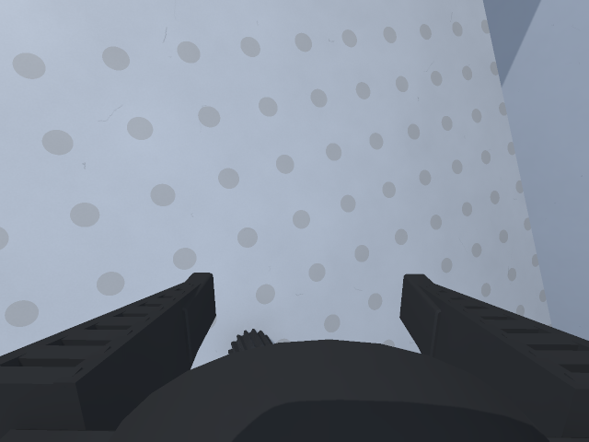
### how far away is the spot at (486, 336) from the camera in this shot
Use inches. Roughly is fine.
About 2 inches.

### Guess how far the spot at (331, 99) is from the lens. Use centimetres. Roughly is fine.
About 19 centimetres.

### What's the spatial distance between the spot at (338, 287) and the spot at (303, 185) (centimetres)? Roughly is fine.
About 8 centimetres.

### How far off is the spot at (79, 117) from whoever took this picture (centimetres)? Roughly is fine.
About 14 centimetres.

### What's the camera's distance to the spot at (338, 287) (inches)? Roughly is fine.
About 8 inches.

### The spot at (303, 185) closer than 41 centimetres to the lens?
Yep.

